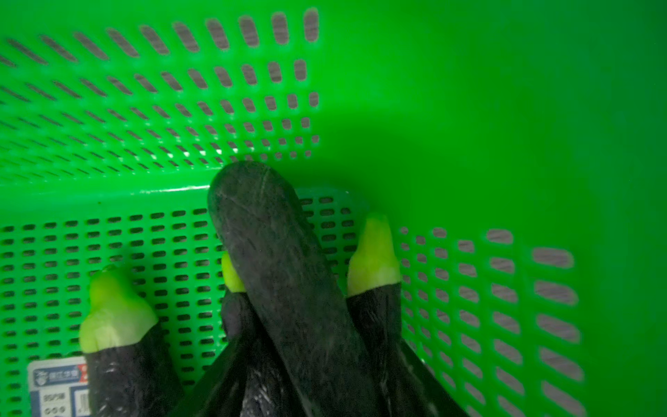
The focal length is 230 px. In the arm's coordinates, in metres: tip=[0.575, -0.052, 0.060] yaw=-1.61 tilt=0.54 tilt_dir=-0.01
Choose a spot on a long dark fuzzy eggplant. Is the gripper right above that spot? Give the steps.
Long dark fuzzy eggplant: at (265, 232)
Going straight down, the gripper lands at: (323, 312)
Error right in the image ≈ -0.019 m
Error up in the image ≈ 0.042 m
Image right, in the arm's axes = (cos(yaw), sin(yaw)) = (cos(-1.61), sin(-1.61)) = (-0.039, -0.999)
Image up, in the arm's axes = (-sin(yaw), cos(yaw)) = (0.999, -0.039)
Move = error right · image right + error up · image up = -0.019 · (-0.039, -0.999) + 0.042 · (0.999, -0.039) = (0.043, 0.017) m
Target = tip + move = (0.575, -0.052) + (0.043, 0.017) = (0.618, -0.035) m
Length of the move = √(0.043² + 0.017²) = 0.046 m
Lined up (within 0.02 m)? 0.046 ≥ 0.02, so no
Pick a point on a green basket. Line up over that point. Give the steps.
Green basket: at (346, 71)
Going straight down, the gripper lands at: (323, 312)
Error right in the image ≈ 0.007 m
Error up in the image ≈ 0.084 m
Image right, in the arm's axes = (cos(yaw), sin(yaw)) = (cos(-1.61), sin(-1.61)) = (-0.039, -0.999)
Image up, in the arm's axes = (-sin(yaw), cos(yaw)) = (0.999, -0.039)
Move = error right · image right + error up · image up = 0.007 · (-0.039, -0.999) + 0.084 · (0.999, -0.039) = (0.084, -0.010) m
Target = tip + move = (0.575, -0.052) + (0.084, -0.010) = (0.659, -0.062) m
Length of the move = √(0.084² + (-0.010)²) = 0.085 m
Lined up before moving (within 0.02 m)? 0.085 ≥ 0.02, so no
